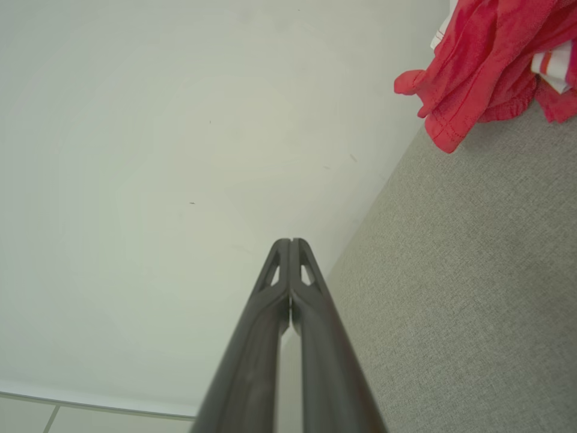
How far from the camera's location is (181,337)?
0.793 metres

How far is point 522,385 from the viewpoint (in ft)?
0.492

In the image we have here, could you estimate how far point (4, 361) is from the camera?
82.7 centimetres

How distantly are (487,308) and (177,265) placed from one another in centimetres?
59.1

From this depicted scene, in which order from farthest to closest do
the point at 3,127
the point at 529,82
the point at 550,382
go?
the point at 3,127 > the point at 529,82 > the point at 550,382

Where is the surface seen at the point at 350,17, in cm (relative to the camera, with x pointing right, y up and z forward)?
(8.1, 26.0, 37.8)

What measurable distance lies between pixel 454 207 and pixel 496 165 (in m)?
0.046

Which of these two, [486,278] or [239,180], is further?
[239,180]

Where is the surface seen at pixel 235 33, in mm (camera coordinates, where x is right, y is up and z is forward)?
(-70, 244, 393)

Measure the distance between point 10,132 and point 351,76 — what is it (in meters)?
0.531

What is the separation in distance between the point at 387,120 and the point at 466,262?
304 mm

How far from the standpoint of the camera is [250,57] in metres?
0.409

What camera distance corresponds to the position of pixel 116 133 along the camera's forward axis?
469 millimetres

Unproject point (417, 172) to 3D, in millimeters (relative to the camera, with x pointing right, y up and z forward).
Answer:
(143, 49, 323)

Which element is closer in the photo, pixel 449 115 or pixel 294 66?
pixel 449 115

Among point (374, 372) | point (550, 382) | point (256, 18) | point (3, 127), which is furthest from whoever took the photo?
point (3, 127)

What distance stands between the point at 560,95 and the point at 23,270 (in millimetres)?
885

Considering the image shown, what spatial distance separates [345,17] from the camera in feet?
1.241

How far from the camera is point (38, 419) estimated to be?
2.628 feet

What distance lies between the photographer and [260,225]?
57.6 cm

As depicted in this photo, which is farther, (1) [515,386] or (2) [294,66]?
(2) [294,66]

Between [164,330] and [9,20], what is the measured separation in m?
0.682

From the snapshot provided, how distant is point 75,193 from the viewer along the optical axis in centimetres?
52.9
